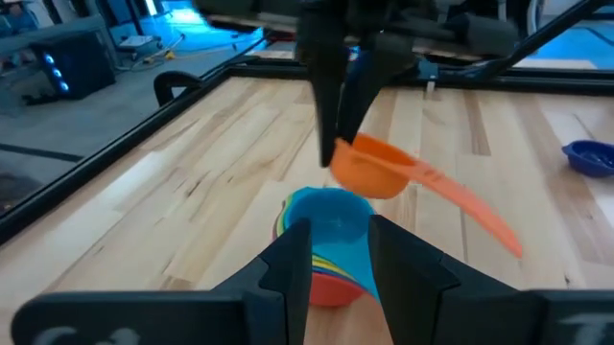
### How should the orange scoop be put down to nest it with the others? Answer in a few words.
Lower it gently, open side up.

### What's the camera depth reading for the dark blue cup at x=590, y=152, in meters? Format: JSON
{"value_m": 0.364}

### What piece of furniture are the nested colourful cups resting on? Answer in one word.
Table

### Looking at this photo, what's the depth of the surface at x=439, y=246, in meters? Format: JSON
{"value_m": 0.288}

### What's the distance from my viewpoint to the surface at x=93, y=92, in meters? Format: JSON
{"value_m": 3.214}

### Taking depth into account, what's the distance between the surface at x=88, y=137 and the dark blue cup at x=590, y=152, in meters? Format: JSON
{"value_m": 2.936}

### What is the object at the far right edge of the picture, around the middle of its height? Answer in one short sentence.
It is a small dark blue cup.

